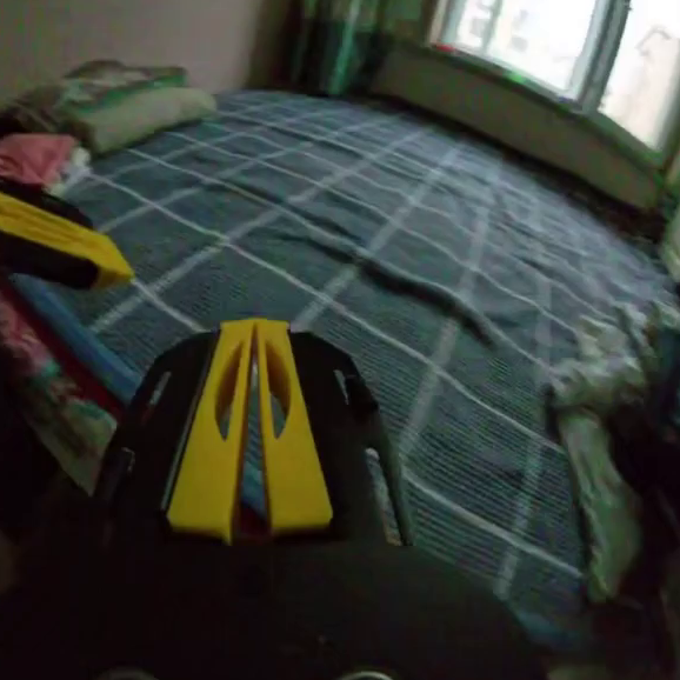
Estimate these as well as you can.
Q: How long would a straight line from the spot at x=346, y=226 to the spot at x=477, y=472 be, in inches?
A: 17.8in
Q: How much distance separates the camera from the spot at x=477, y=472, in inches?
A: 14.1in
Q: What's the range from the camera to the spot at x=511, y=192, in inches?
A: 41.8in
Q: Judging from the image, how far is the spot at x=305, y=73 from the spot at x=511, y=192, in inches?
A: 47.2in
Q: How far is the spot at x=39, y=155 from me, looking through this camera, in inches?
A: 15.3in
